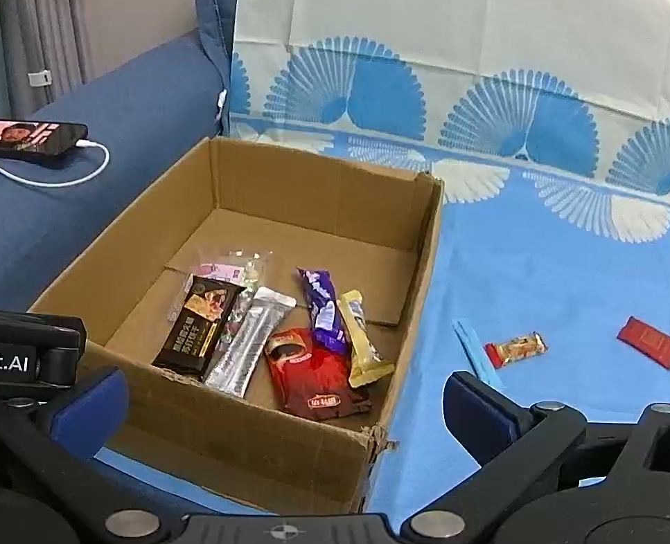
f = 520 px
The range from the camera to the spot at pixel (x=660, y=305) is 60cm.
The estimated depth of the spot at pixel (x=267, y=8) from the camera is 78cm.
The 3D distance between the spot at pixel (x=152, y=105) and the spot at pixel (x=130, y=161) comes to 13cm.
Of the spot at pixel (x=47, y=456) and the spot at pixel (x=152, y=105), the one in front from the camera's view is the spot at pixel (x=47, y=456).
